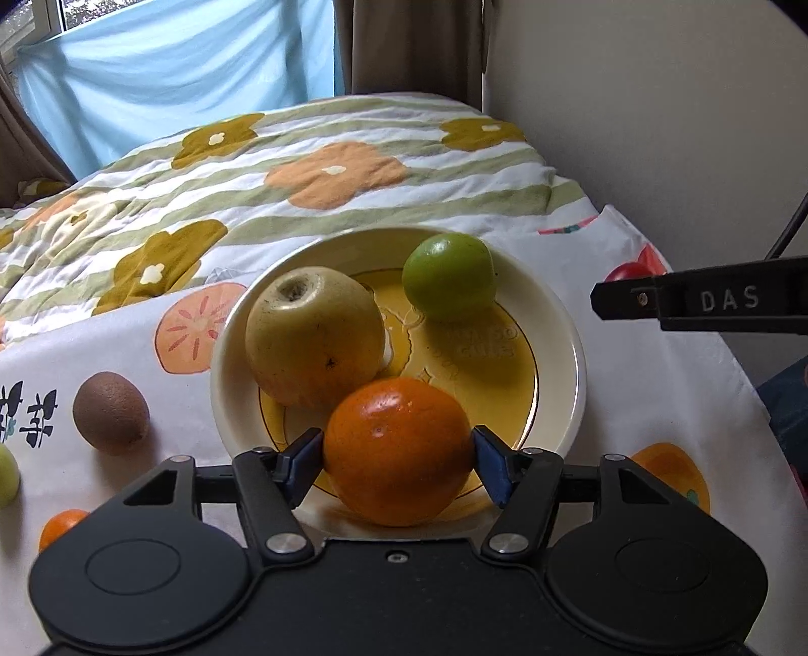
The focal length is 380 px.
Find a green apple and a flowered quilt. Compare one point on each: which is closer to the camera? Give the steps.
Green apple: at (447, 276), depth ≈ 20.4 cm
Flowered quilt: at (189, 210), depth ≈ 63.7 cm
Compare the depths: 20.4 < 63.7
Closer: green apple
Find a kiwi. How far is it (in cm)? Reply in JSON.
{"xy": [110, 411], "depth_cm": 17.1}
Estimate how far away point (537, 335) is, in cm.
21.4
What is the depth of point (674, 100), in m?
0.459
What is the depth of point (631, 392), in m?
0.208
